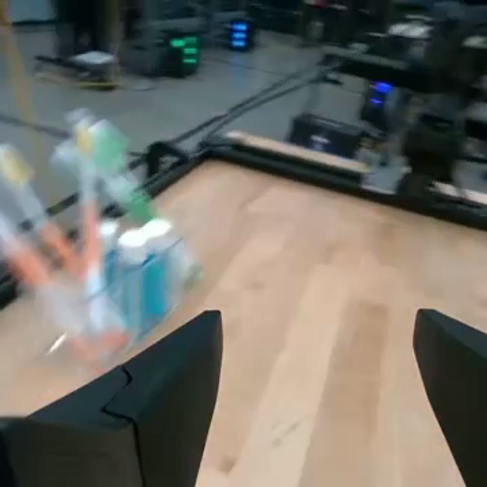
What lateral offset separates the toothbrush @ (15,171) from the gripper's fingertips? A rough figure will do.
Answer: Left 0.20 m
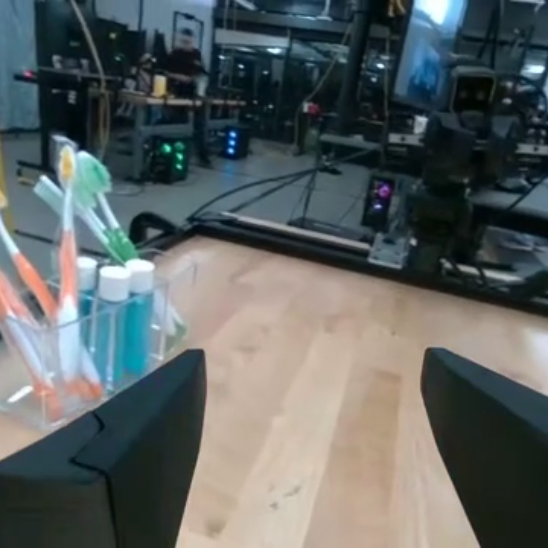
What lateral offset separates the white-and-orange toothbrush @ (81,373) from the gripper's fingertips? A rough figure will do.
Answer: Left 0.14 m
